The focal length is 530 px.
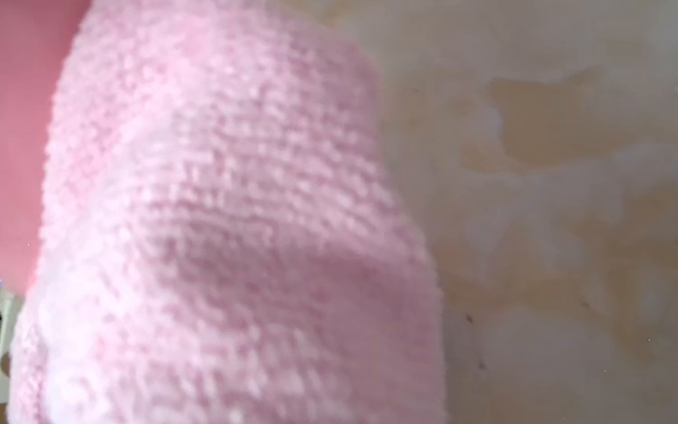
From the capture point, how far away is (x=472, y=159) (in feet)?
0.641

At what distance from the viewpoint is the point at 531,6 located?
0.196 m

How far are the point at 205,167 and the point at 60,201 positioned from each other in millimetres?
24

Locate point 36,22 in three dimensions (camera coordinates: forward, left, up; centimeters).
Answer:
(5.6, 3.7, 2.2)

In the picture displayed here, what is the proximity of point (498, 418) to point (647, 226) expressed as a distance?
0.204 ft

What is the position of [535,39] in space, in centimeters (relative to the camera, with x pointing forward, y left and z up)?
(19.3, -6.0, 5.3)

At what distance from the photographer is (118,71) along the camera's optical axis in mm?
57

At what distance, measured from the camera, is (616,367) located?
17.0 centimetres

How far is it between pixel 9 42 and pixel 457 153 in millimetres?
163

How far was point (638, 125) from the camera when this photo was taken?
17.7cm

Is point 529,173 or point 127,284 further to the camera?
point 529,173

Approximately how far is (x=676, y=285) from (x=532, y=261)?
0.098 ft

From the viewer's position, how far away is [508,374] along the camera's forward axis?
0.180 metres

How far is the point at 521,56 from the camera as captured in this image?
194mm

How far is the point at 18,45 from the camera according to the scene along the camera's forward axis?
0.056m

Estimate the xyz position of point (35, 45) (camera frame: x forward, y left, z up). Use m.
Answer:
(0.057, 0.037, 0.019)

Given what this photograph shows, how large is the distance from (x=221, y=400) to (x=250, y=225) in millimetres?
15

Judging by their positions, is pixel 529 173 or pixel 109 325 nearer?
pixel 109 325

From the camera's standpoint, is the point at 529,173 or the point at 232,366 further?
the point at 529,173

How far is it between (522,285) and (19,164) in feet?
0.502

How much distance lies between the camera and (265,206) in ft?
0.177
